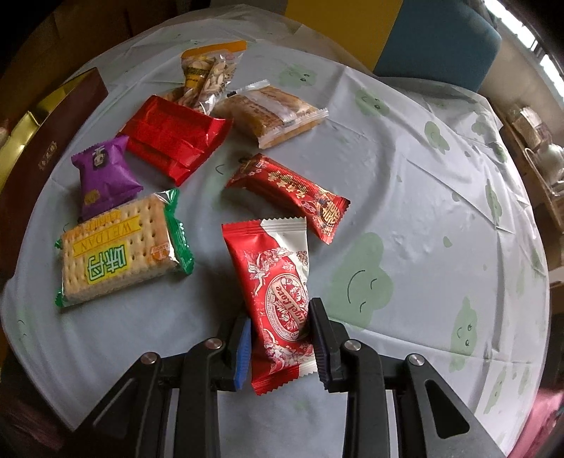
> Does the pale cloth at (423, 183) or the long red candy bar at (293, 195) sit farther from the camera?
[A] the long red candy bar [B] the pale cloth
B
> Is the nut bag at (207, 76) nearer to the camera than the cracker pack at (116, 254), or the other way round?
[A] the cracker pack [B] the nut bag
A
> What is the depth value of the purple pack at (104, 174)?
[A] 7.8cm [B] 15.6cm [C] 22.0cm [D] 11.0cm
D
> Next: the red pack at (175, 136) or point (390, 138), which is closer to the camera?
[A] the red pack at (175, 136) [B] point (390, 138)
A
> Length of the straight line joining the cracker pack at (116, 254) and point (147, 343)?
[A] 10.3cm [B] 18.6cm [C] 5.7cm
C
